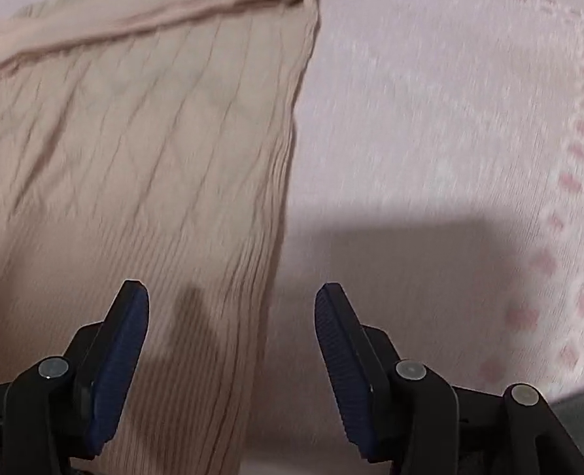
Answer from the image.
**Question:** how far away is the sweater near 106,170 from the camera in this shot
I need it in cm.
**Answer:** About 18.9 cm.

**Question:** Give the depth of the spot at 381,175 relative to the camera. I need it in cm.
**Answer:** About 17.9 cm.

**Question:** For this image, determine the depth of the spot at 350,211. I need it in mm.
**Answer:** About 171 mm.

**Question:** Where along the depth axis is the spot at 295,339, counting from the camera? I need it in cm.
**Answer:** About 14.4 cm.

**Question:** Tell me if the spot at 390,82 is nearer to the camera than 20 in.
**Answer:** Yep.

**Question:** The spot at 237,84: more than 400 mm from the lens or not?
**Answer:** Nope.

